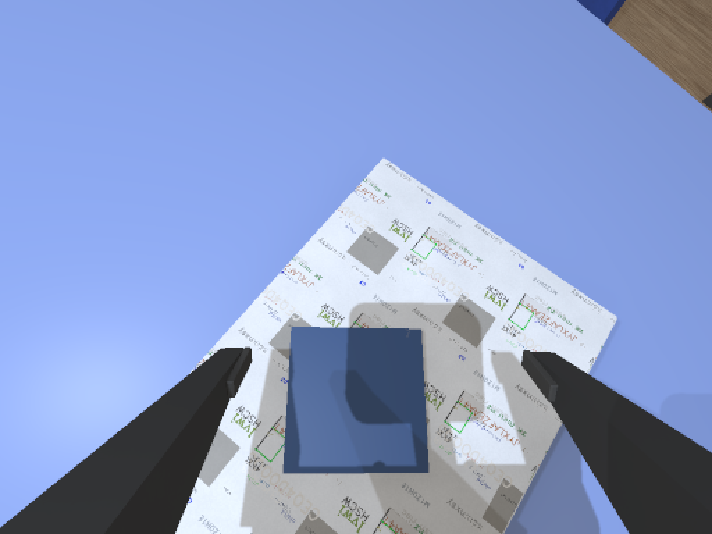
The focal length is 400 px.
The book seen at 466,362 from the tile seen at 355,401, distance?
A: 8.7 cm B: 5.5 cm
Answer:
B: 5.5 cm
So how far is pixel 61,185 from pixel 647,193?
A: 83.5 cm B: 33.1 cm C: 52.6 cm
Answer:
B: 33.1 cm
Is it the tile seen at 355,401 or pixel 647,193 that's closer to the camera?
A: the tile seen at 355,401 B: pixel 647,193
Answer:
A: the tile seen at 355,401
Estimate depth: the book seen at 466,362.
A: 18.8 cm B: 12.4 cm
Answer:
A: 18.8 cm
